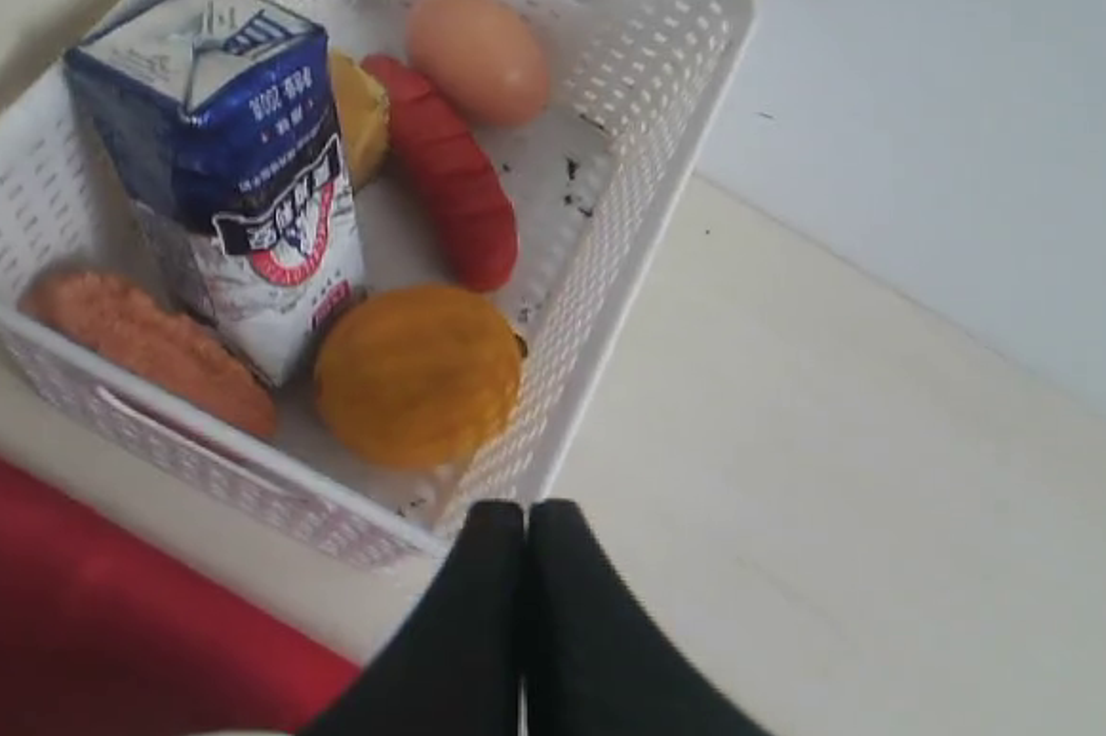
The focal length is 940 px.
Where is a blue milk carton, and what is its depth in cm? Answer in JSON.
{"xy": [204, 90], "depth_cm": 20.2}
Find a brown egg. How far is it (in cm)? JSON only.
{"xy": [471, 42], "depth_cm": 32.5}
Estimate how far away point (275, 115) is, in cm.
21.1
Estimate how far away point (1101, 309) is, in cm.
34.9
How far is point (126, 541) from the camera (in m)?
0.250
